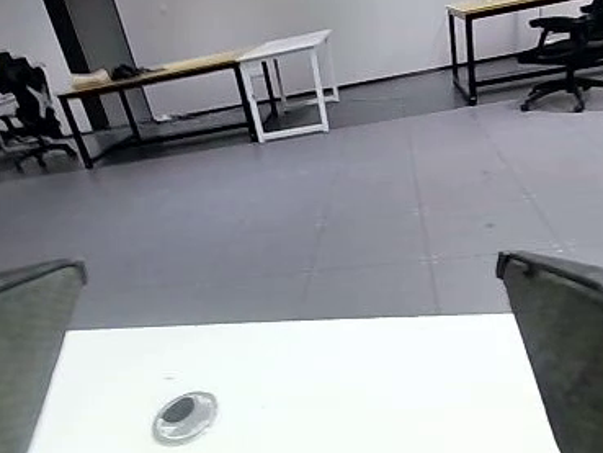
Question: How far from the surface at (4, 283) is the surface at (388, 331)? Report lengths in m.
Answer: 0.365

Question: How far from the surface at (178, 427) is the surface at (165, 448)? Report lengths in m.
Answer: 0.018

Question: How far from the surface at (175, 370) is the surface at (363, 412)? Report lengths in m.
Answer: 0.172

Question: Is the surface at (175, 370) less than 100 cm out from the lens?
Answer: Yes

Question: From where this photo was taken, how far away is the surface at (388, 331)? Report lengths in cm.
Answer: 41.3

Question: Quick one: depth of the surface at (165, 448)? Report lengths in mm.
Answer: 363

